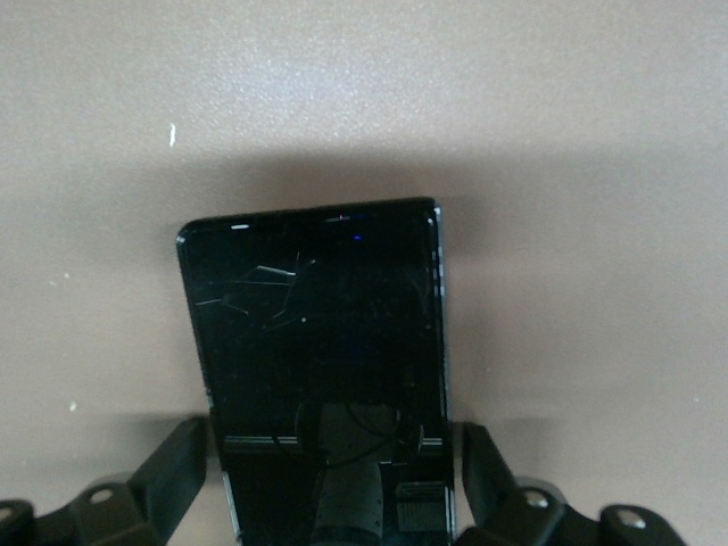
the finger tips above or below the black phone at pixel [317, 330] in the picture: Below.
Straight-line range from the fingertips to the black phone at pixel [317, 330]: 2.5 inches.
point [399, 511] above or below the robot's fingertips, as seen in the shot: Below.
